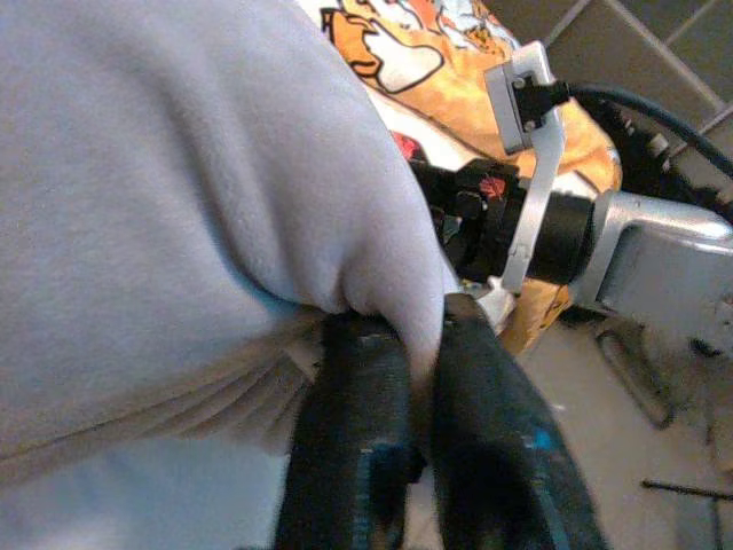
Operator: Which has the larger distance to the camera, the spot at pixel (x=486, y=301) or the spot at pixel (x=318, y=215)?
Robot: spot at pixel (x=486, y=301)
Operator: Determine whether the spot at pixel (x=371, y=120) or the spot at pixel (x=515, y=110) is closer to the camera.
Robot: spot at pixel (x=371, y=120)
Operator: depth from camera for the spot at pixel (x=536, y=139)
Report lengths in inches. Leave out the unit.
Robot: 8.8
Operator: Camera distance of the spot at pixel (x=360, y=217)? Report lengths in inches. Leave out the unit.
Robot: 2.9
Operator: If I'm looking through this camera, how far away is the spot at pixel (x=210, y=500)? Report lengths in inches. Leave out the unit.
Robot: 9.2
Operator: How far from the spot at pixel (x=371, y=120) is the spot at pixel (x=486, y=301)? Report lengths in inches. Leave out the unit.
Robot: 18.0
